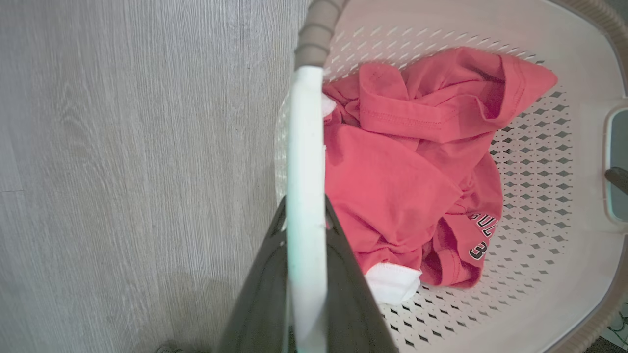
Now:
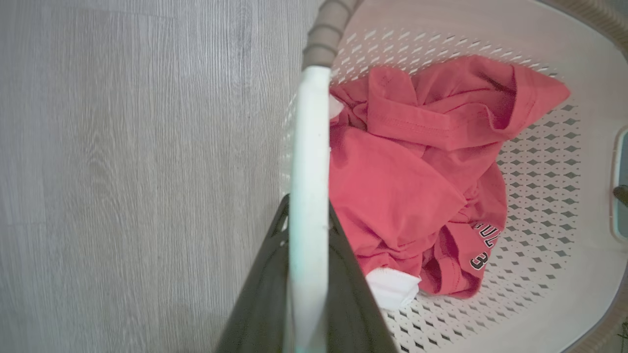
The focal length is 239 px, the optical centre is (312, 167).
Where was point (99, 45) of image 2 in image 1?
out of view
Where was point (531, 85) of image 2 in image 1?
moved
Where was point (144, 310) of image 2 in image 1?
[143, 278]
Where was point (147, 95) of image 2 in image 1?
[123, 38]
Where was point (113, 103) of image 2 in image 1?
[82, 47]
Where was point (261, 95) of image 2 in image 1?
[263, 41]
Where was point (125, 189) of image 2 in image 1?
[108, 152]
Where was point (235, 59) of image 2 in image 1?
out of view
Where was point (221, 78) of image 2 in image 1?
[214, 17]
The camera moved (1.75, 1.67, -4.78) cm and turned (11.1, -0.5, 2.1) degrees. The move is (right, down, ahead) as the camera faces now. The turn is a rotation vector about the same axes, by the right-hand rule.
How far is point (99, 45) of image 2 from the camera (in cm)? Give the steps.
Match in image 1: out of view, so can't triangulate
Depth by eye ≈ 34.2 cm
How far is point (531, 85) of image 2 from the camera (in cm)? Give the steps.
Match in image 1: it moved, so can't triangulate
Depth by eye ≈ 16.5 cm
